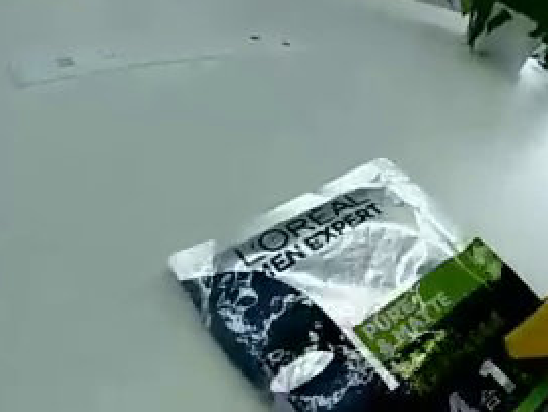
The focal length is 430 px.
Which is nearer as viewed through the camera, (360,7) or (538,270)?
(538,270)

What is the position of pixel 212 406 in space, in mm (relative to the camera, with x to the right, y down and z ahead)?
(-21, 63, 125)

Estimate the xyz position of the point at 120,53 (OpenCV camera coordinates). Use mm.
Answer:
(-131, -129, 330)

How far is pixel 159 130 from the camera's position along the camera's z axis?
0.804 ft

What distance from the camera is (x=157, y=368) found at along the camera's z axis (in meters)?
0.131

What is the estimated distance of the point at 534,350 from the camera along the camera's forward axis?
13.4 cm

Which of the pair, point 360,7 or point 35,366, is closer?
point 35,366

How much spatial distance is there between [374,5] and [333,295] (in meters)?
0.904

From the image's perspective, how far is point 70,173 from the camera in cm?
19.9

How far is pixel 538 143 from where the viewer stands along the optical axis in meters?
0.427

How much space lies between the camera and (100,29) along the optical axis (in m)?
0.375

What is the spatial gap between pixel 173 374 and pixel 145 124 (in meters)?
0.162

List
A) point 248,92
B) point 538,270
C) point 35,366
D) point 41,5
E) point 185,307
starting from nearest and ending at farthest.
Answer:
point 35,366 → point 185,307 → point 538,270 → point 248,92 → point 41,5

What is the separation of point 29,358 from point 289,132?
0.673ft

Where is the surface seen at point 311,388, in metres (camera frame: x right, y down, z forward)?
(0.011, 0.059, 0.130)

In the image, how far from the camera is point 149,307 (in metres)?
0.150

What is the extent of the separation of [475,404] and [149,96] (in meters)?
0.261

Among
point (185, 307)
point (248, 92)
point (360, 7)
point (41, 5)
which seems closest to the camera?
point (185, 307)

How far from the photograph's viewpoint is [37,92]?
257 mm

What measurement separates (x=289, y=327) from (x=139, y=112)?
0.579ft

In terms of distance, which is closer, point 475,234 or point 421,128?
point 475,234

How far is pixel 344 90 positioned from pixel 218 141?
0.531ft

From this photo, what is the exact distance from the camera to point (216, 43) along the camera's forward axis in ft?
1.282
